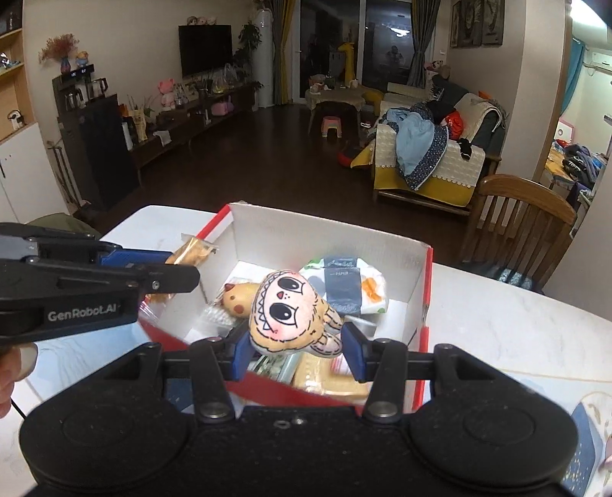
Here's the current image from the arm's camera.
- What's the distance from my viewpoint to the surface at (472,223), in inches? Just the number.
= 32.3
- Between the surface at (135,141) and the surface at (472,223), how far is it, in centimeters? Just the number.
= 264.7
